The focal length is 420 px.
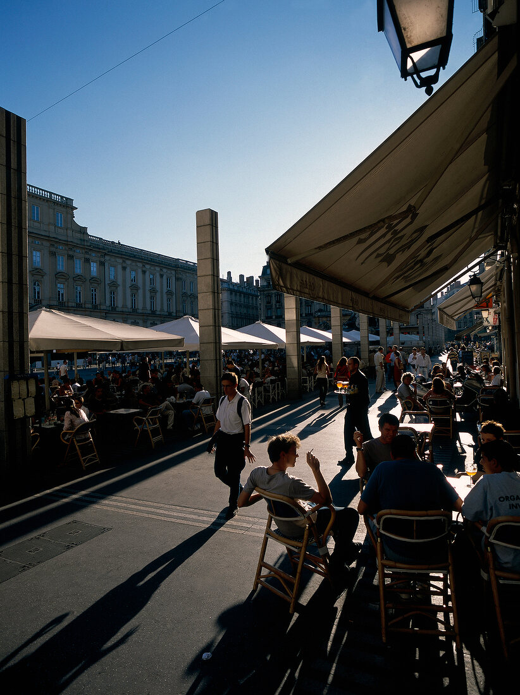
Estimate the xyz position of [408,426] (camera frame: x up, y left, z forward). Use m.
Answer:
(-1.11, -2.08, 5.92)

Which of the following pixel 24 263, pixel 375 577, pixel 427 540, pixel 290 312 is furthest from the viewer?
pixel 290 312

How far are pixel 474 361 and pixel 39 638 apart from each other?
3086cm

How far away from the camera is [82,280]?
5984 cm

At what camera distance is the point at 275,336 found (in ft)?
56.0

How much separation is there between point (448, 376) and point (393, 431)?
45.1 feet

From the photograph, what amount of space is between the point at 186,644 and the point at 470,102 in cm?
438

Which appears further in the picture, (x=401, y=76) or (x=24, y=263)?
(x=24, y=263)

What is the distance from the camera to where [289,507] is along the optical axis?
330cm

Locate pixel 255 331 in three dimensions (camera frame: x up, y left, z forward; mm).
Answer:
(671, 171, 17578)

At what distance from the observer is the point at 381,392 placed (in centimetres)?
1766

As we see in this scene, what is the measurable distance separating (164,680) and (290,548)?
128cm

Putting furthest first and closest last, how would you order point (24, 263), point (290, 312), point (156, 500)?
point (290, 312), point (24, 263), point (156, 500)

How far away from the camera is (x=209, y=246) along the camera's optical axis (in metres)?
11.5

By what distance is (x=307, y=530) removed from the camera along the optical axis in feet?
10.5

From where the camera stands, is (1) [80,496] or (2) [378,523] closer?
(2) [378,523]

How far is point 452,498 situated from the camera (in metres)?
3.00

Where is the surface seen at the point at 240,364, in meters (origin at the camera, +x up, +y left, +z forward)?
(-1.24, 1.42, 30.16)

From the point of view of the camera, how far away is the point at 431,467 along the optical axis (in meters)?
3.04

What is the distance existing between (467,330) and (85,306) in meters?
51.8

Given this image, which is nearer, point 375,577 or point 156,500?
point 375,577

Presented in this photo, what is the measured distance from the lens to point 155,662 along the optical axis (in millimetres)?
2727

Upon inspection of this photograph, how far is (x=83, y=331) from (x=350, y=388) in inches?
235
